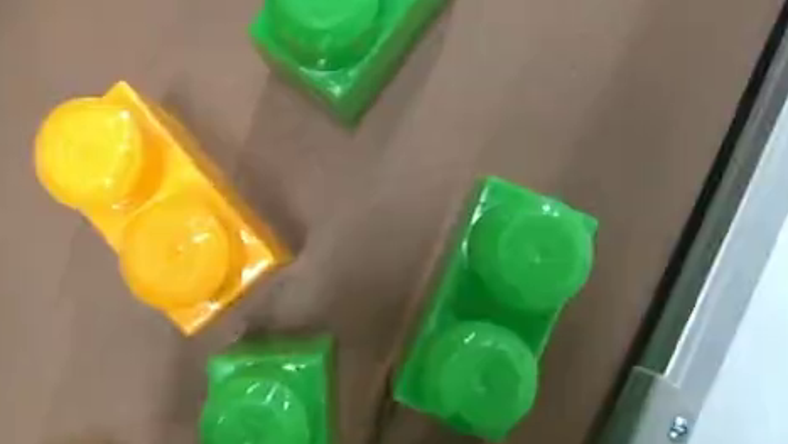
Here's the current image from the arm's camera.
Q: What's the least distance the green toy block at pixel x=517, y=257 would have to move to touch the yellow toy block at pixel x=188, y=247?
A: about 3.8 centimetres
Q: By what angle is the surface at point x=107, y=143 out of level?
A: about 8 deg
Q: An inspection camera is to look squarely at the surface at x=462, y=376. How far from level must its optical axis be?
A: about 82 deg
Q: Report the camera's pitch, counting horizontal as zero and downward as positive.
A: about 87 deg
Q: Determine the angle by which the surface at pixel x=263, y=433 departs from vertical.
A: about 75 deg
